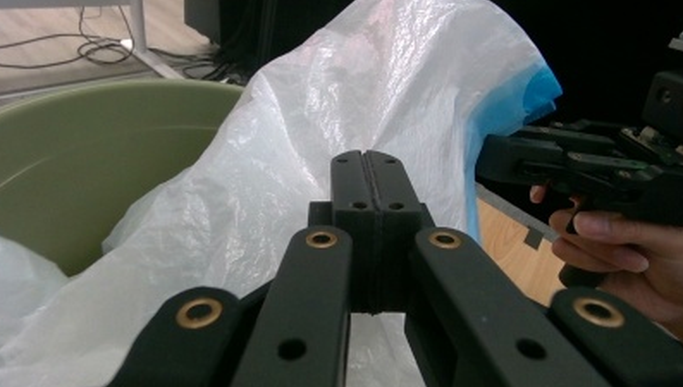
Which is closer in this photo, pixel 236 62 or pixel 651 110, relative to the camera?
pixel 651 110

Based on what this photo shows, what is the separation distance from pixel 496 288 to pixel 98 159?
0.24m

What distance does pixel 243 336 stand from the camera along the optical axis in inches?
2.37

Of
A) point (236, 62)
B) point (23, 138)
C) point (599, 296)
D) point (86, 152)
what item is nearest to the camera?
point (599, 296)

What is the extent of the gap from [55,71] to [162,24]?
2.633ft

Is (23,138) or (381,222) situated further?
(23,138)

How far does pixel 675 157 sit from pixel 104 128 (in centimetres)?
31.9

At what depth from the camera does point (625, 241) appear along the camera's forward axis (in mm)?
214

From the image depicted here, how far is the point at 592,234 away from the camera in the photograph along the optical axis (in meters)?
0.21

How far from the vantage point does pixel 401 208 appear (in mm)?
85

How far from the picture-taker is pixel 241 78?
192.5 cm

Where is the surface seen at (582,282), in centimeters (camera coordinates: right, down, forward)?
(16.7, 6.2, 25.7)

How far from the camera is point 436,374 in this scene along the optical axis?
0.07 metres

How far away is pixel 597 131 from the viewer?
241 mm

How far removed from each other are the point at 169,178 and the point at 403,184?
208 mm

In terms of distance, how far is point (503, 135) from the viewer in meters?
0.20

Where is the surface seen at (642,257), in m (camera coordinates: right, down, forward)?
(0.183, 0.039, 0.225)

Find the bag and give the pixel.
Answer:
[389,83]
